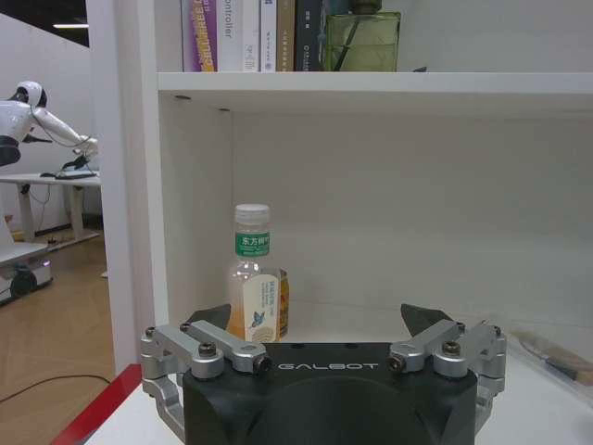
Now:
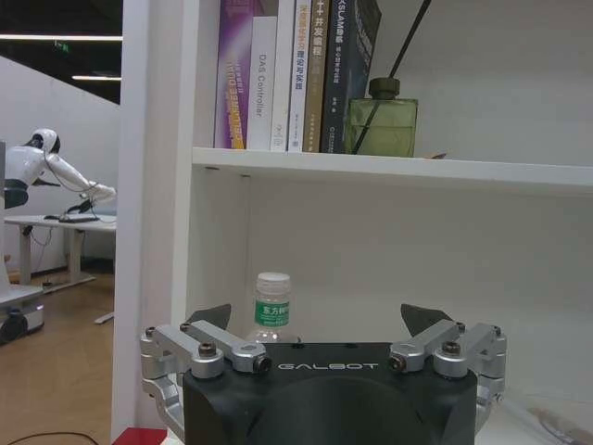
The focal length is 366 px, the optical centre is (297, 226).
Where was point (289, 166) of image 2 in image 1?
[263, 88]
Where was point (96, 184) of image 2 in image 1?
[89, 139]
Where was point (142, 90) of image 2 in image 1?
[110, 21]
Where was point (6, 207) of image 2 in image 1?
[1, 165]
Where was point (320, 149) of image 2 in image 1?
[294, 69]
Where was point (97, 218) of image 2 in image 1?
[94, 174]
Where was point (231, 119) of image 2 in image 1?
[199, 42]
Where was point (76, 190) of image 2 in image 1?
[68, 145]
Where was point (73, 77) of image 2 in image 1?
[55, 25]
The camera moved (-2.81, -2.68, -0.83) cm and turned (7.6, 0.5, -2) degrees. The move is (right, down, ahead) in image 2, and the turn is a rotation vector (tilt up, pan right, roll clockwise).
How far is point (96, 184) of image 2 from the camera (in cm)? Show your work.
Match in image 1: (89, 139)
Lens distortion: small
Without the rotation = (89, 139) rotated by (-7.6, -0.5, 2) degrees = (92, 182)
Disparity in x = 92 - 96 = -4 px, too small to triangulate
Depth ≈ 266.8 cm
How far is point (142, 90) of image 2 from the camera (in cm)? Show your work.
Match in image 1: (110, 21)
Lens distortion: small
Without the rotation = (110, 21) rotated by (-7.6, -0.5, 2) degrees = (124, 74)
Disparity in x = 124 - 142 = -18 px
Pixels from centre = 124 - 297 = -173 px
Depth = (focal length × move right - pixels from centre × move ahead) / disparity = (366 × (-2.81) - (-173) × (-0.83)) / (-18) = (-1028.46 - 143.59) / (-18) = -1172.05 / (-18) = 65.1 cm
